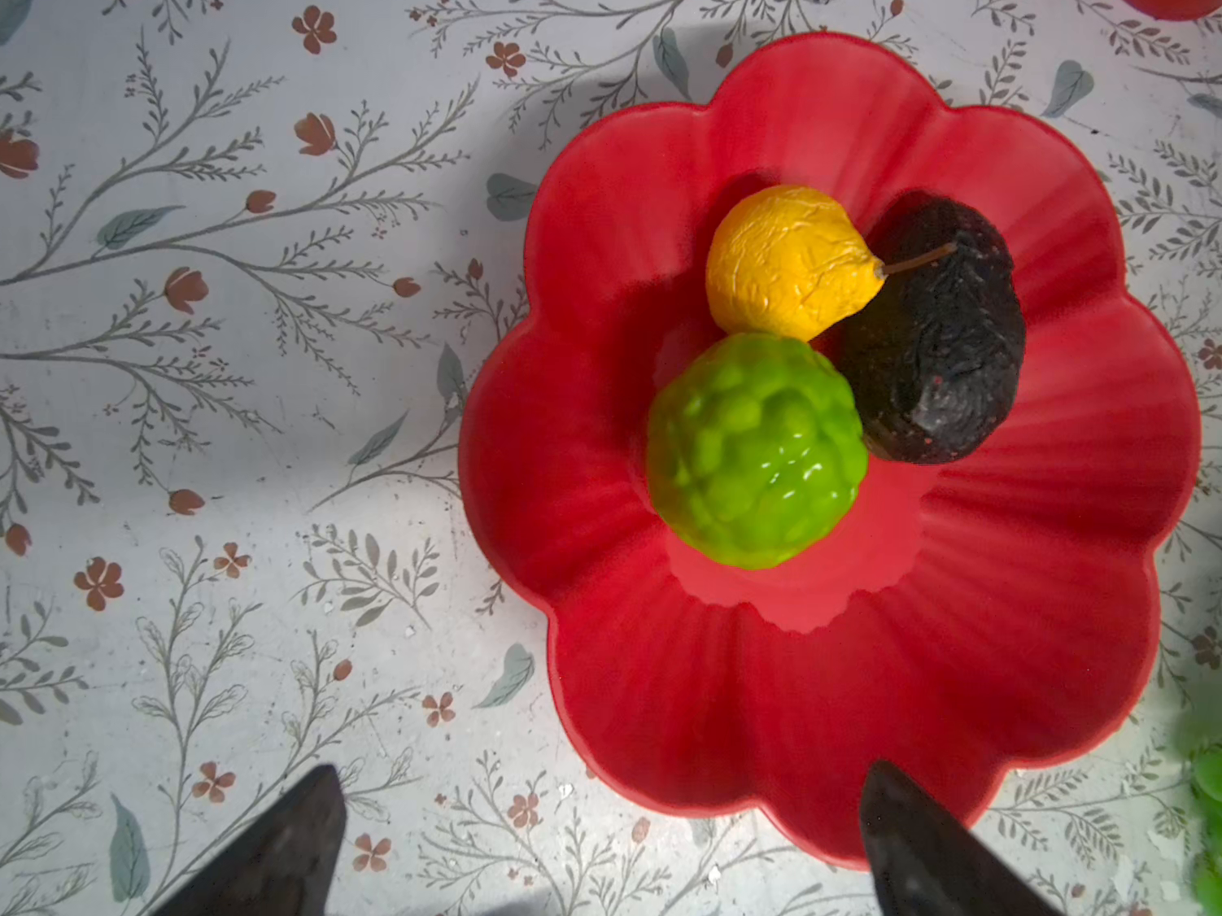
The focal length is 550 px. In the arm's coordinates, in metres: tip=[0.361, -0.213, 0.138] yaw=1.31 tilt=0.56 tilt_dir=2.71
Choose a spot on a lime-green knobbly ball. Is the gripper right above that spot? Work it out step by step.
Lime-green knobbly ball: pixel (758, 458)
Where the gripper would land: (566, 680)
Error right in the image ~ 0.053 m
Error up in the image ~ 0.062 m
Image right, in the arm's axes = (cos(yaw), sin(yaw)) = (cos(1.31), sin(1.31)) = (0.258, 0.966)
Image up, in the arm's axes = (-sin(yaw), cos(yaw)) = (-0.966, 0.258)
Move = error right * image right + error up * image up = 0.053 * (0.258, 0.966) + 0.062 * (-0.966, 0.258) = (-0.046, 0.067) m
Target = tip + move = (0.361, -0.213) + (-0.046, 0.067) = (0.315, -0.146) m
Length of the move = sqrt((-0.046)**2 + 0.067**2) = 0.081 m
Lined up (within 0.02 m)? 0.081 >= 0.02, so no
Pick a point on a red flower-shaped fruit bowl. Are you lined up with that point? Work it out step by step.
Red flower-shaped fruit bowl: pixel (949, 645)
Where the gripper would land: (566, 680)
Error right in the image ~ 0.153 m
Error up in the image ~ 0.000 m
Image right, in the arm's axes = (cos(yaw), sin(yaw)) = (cos(1.31), sin(1.31)) = (0.258, 0.966)
Image up, in the arm's axes = (-sin(yaw), cos(yaw)) = (-0.966, 0.258)
Move = error right * image right + error up * image up = 0.153 * (0.258, 0.966) + 0.000 * (-0.966, 0.258) = (0.039, 0.148) m
Target = tip + move = (0.361, -0.213) + (0.039, 0.148) = (0.400, -0.065) m
Length of the move = sqrt(0.039**2 + 0.148**2) = 0.153 m
Lined up (within 0.02 m)? 0.153 >= 0.02, so no
